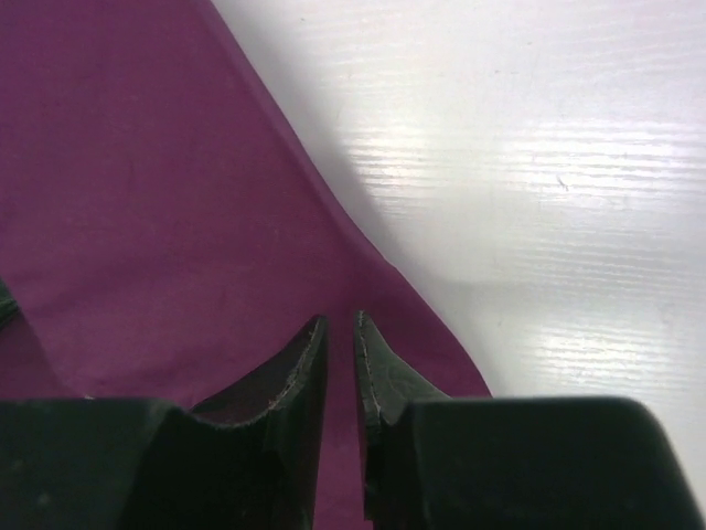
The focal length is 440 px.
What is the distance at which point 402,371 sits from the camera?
0.307 feet

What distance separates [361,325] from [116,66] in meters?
0.142

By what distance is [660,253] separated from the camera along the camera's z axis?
181mm

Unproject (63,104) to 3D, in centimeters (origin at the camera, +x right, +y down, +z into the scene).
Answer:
(-12.1, -6.8, 17.9)

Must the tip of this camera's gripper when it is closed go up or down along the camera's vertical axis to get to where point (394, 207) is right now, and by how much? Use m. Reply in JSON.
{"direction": "up", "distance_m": 0.048}

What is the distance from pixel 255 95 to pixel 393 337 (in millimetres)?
111

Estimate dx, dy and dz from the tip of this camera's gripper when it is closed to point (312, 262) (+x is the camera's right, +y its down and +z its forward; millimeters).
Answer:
(-11, -22, 23)

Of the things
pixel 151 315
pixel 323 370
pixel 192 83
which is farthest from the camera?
pixel 151 315

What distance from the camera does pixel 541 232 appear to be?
0.623 ft

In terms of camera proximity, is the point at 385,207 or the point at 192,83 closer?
the point at 192,83

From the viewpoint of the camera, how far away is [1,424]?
0.109ft

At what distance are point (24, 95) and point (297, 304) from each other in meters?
0.145

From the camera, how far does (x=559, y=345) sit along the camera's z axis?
196 mm

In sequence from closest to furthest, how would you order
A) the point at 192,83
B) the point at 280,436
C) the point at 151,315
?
the point at 280,436, the point at 192,83, the point at 151,315

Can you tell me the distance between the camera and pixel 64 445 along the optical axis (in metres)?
0.032

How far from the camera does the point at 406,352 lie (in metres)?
0.180

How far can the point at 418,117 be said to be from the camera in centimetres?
19.4

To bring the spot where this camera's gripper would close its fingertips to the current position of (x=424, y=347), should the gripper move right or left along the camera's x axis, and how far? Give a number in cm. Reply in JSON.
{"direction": "right", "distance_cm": 3.3}

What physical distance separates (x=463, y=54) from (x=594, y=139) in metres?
0.065

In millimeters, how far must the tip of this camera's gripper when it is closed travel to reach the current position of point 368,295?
27

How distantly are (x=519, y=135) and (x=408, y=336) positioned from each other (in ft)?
0.320

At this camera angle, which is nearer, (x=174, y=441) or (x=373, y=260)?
(x=174, y=441)

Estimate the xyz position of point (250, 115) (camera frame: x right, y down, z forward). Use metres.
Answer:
(-0.040, -0.059, 0.169)

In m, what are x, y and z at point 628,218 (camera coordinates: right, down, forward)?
(0.115, -0.021, 0.181)

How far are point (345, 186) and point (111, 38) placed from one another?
11.1cm

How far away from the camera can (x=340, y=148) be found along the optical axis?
0.204 meters

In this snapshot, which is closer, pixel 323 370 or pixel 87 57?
pixel 323 370
